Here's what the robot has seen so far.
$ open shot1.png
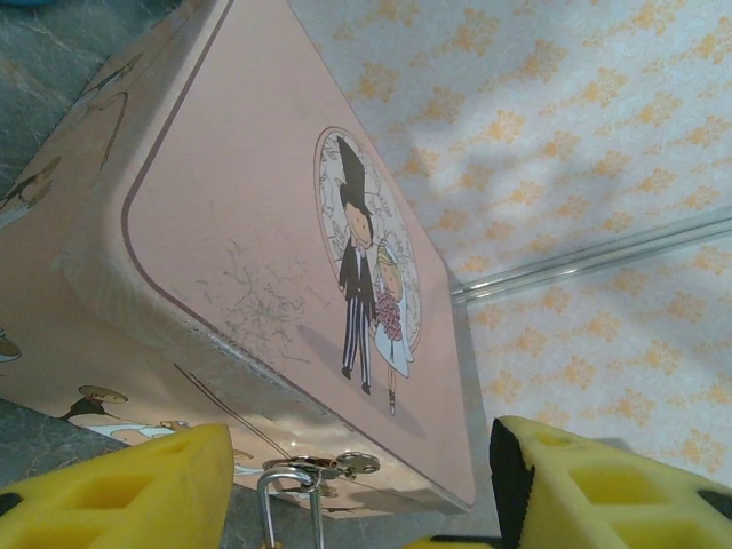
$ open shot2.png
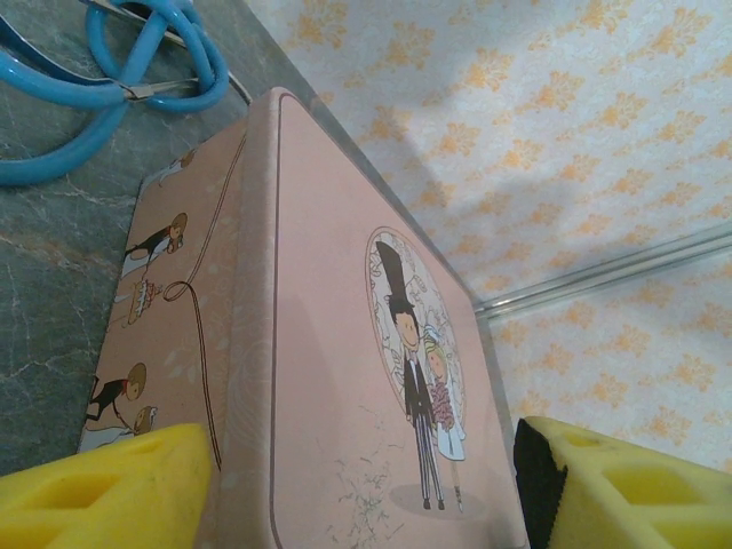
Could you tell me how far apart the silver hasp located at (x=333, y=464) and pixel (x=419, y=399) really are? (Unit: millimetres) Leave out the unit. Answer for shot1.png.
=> 63
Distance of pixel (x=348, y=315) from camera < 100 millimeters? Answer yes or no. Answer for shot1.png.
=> No
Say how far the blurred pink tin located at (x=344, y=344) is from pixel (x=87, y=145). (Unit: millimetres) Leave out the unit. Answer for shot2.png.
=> 133
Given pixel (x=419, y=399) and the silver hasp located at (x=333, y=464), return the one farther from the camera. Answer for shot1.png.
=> pixel (x=419, y=399)
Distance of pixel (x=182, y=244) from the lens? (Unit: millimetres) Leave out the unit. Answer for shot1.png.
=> 101
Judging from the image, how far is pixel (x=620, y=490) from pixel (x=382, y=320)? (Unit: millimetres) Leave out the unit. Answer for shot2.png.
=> 119
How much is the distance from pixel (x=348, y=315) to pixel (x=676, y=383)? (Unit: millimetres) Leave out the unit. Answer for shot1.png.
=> 717
